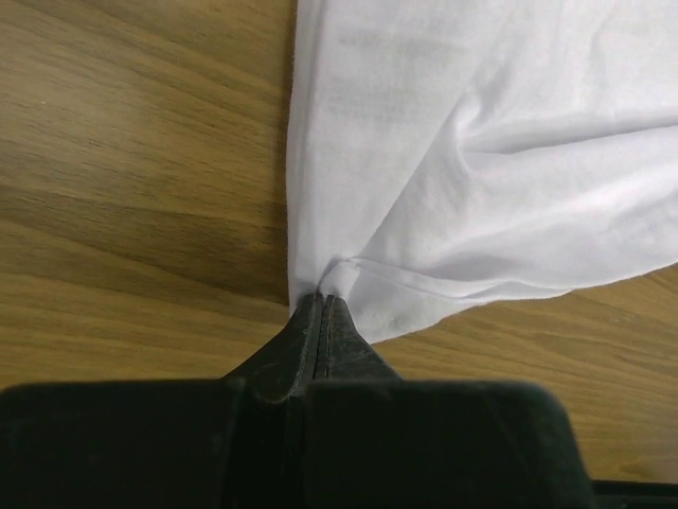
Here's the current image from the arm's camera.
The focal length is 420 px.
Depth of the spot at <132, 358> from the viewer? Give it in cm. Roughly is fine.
I'd estimate 15 cm.
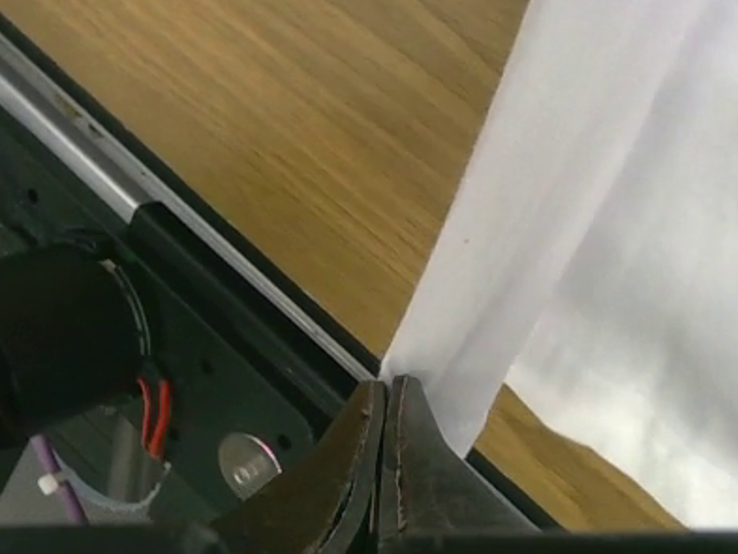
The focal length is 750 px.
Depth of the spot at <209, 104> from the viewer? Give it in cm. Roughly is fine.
I'd estimate 25 cm.
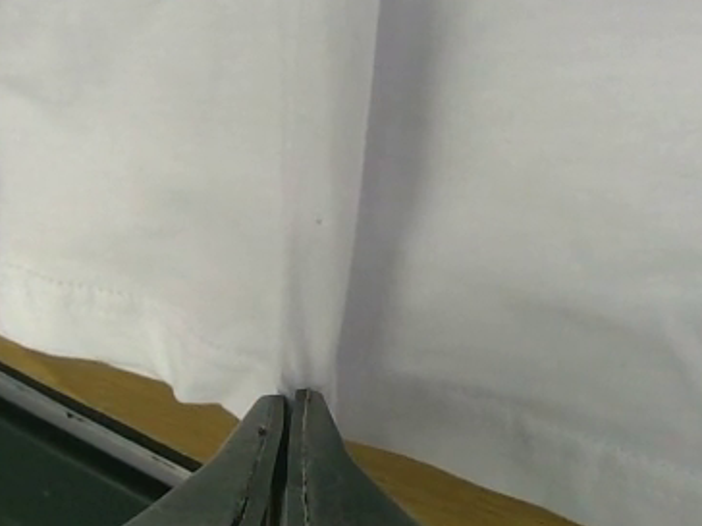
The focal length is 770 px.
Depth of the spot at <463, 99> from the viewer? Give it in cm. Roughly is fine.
I'd estimate 15 cm.
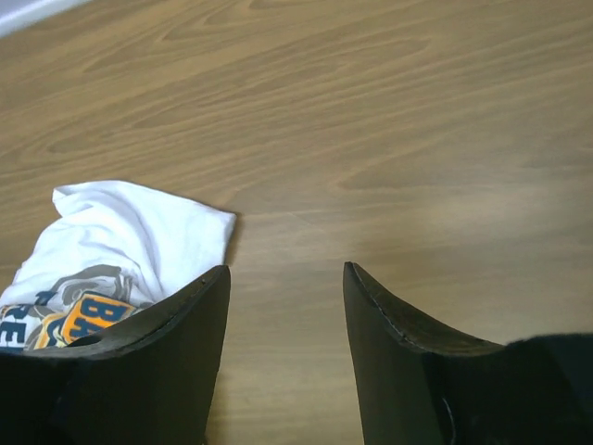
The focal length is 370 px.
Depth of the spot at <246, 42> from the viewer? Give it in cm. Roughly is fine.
I'd estimate 33 cm.
